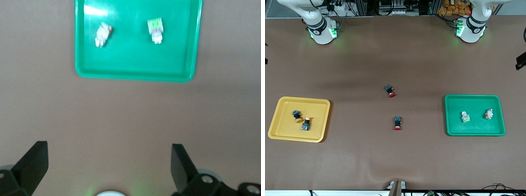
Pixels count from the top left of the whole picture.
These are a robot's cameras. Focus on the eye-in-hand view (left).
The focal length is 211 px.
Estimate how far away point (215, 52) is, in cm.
60.0
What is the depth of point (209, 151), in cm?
67.2
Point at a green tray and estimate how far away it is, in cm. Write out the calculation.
Position in the image: (137, 66)
Edge pixels: (74, 30), (198, 35)
Size in pixels = √((198 - 74)² + (35 - 30)²) = 124 px
Physical size ≈ 33.9 cm
Depth = focal length × physical size / size in pixels = 211 × 33.9 / 124 = 57.7 cm
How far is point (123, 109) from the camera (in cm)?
64.7
